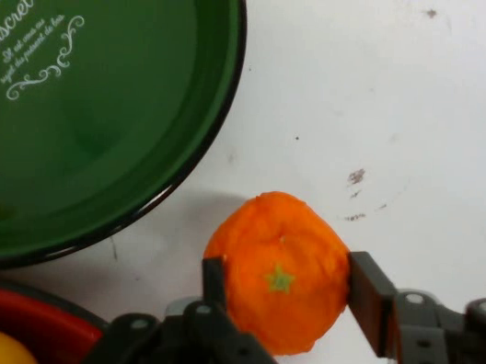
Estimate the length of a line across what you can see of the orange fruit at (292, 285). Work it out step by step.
Physical size ≈ 5.4 cm
Edges: (226, 220), (331, 324)
Apparent size = sqrt((331 - 226)^2 + (324 - 220)^2) = 148 px
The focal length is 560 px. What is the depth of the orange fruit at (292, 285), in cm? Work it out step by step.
Depth = focal length * physical size / apparent size = 560 * 5.4 / 148 = 20.4 cm
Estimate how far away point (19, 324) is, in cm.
21.1
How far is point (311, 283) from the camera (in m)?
0.189
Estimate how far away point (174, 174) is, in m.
0.231
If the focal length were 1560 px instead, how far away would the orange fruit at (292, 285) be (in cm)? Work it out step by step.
Depth = focal length * physical size / apparent size = 1560 * 5.4 / 148 = 56.9 cm
